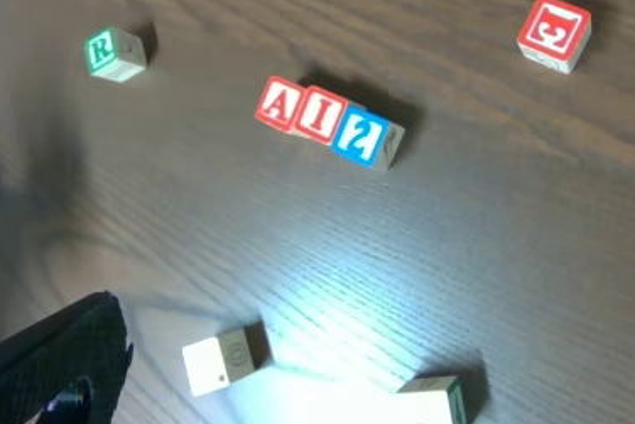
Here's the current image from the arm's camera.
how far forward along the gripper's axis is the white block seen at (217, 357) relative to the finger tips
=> 0.184 m
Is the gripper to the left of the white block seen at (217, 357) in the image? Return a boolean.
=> false
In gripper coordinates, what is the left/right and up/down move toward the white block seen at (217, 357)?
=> 0.107 m left / 0.202 m down
